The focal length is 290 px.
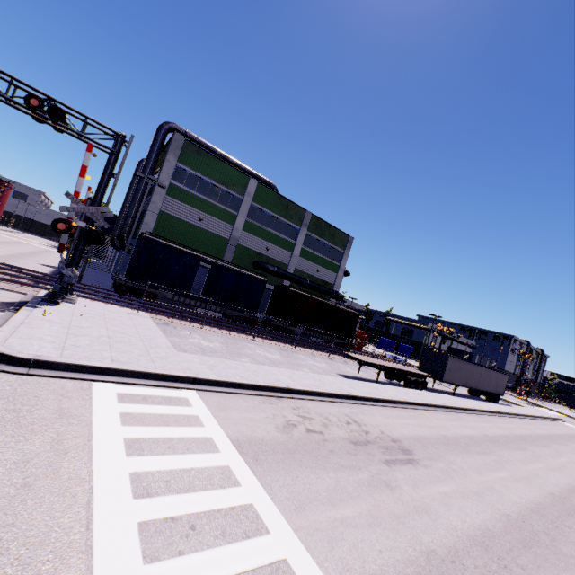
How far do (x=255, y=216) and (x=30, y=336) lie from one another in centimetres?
2515

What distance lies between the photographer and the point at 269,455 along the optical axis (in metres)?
6.68

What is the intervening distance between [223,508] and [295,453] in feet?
9.43

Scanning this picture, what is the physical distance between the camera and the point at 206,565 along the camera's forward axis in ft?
12.0

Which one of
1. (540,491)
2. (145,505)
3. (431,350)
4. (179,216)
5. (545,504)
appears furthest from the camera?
(431,350)

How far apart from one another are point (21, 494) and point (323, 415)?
863cm

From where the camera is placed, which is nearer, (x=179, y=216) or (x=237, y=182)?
(x=179, y=216)

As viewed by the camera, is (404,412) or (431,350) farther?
(431,350)

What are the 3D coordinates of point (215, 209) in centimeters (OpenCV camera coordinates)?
(-726, -780, 2884)

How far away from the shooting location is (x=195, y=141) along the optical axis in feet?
90.9

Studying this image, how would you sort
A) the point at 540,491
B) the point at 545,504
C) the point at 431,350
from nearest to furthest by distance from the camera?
1. the point at 545,504
2. the point at 540,491
3. the point at 431,350

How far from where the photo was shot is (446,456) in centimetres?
1041

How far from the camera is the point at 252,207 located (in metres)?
31.2

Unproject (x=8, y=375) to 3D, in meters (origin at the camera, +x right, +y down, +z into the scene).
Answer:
(-6.34, 2.01, 6.53)

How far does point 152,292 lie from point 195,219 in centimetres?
923

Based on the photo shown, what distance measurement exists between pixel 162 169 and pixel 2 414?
975 inches

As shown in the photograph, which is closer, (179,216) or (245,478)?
(245,478)

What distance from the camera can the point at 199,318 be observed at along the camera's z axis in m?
22.5

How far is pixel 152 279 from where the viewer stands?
853 inches

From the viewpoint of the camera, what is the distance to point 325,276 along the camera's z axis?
125 feet

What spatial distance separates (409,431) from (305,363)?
9.97m

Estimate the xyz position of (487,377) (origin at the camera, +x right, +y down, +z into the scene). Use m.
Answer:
(22.90, 10.34, 32.94)

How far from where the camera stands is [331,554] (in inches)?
175
